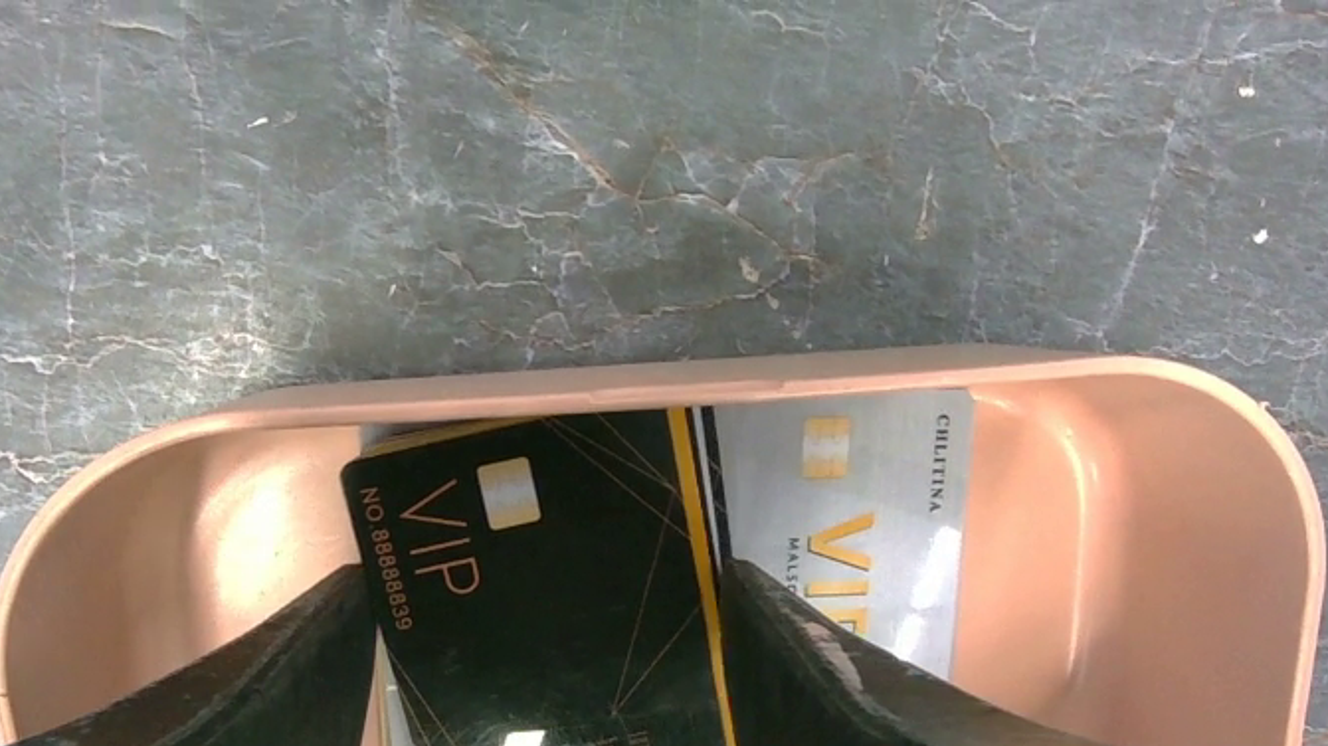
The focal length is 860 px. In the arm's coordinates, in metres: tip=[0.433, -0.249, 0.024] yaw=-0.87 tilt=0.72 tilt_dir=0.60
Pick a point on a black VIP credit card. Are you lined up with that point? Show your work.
Black VIP credit card: at (527, 519)
Spot straight below the gripper: (544, 584)
Gap right in the image ≈ -0.003 m
Gap up in the image ≈ 0.013 m
Image right, in the arm's axes = (cos(yaw), sin(yaw)) = (cos(-0.87), sin(-0.87)) = (0.645, -0.764)
Image up, in the arm's axes = (-sin(yaw), cos(yaw)) = (0.764, 0.645)
Move = gap right · image right + gap up · image up = -0.003 · (0.645, -0.764) + 0.013 · (0.764, 0.645) = (0.008, 0.011) m
Goal = tip + move = (0.433, -0.249) + (0.008, 0.011) = (0.441, -0.238) m
Distance to move = √(0.008² + 0.011²) = 0.014 m
Lined up (within 0.02 m)? 0.014 < 0.02, so yes
